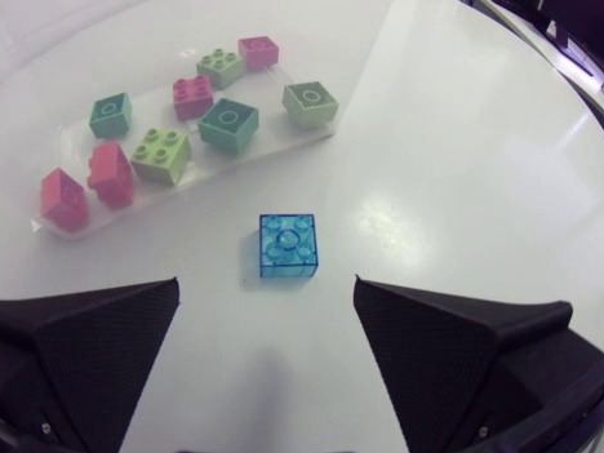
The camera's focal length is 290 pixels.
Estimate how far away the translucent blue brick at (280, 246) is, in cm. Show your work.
Real size ~ 3.0 cm
Opposite edges: (258, 246), (315, 246)
Apparent size = 315 - 258 = 57 px
Distance from the camera = focal length * real size / apparent size = 290 * 3.0 / 57 = 15.3 cm
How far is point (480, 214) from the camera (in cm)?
18.6
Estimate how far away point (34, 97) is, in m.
0.080
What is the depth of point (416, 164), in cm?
20.9
